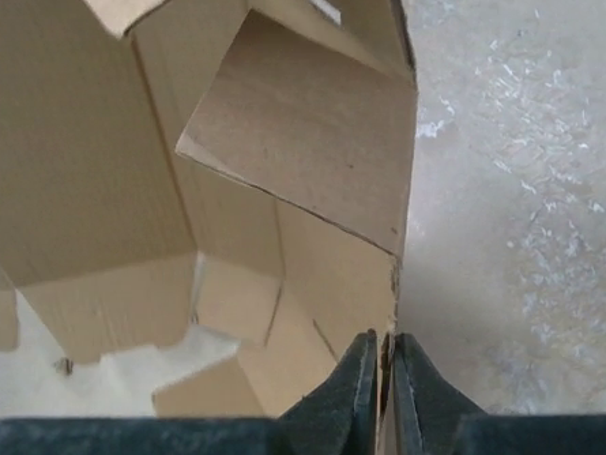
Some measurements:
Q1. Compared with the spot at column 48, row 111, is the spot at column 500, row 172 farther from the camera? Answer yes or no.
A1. Yes

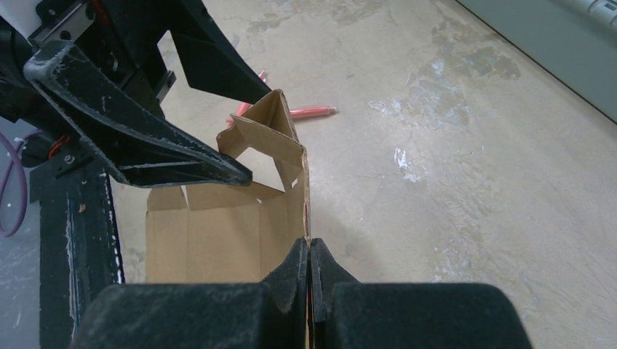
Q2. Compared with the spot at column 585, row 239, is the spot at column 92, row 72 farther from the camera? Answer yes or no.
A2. No

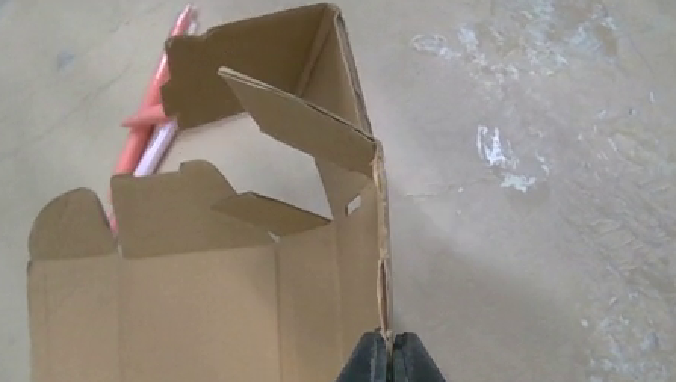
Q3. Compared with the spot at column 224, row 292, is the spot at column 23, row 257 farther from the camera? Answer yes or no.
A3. Yes

